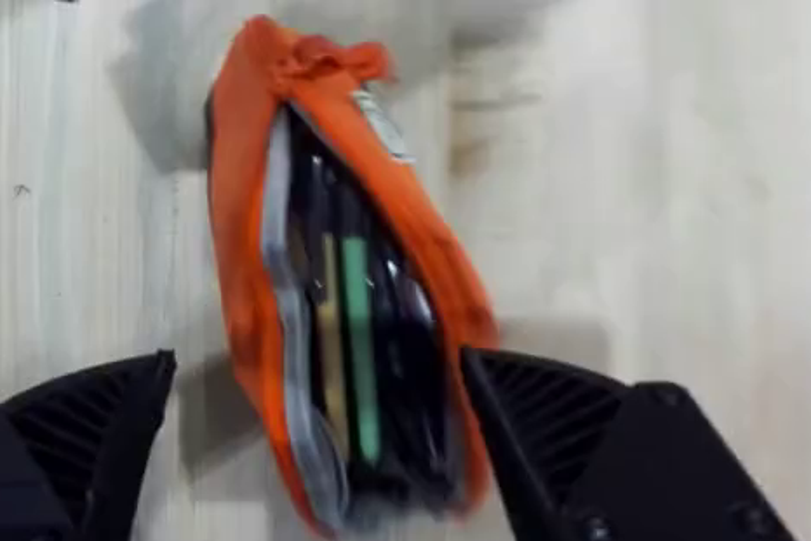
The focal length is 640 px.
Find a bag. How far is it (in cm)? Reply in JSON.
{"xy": [357, 305], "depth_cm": 24.6}
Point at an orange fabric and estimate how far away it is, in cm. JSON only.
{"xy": [282, 66], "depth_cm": 22.6}
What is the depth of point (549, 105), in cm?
30.9
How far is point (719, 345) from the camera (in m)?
0.305
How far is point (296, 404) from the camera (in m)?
0.241
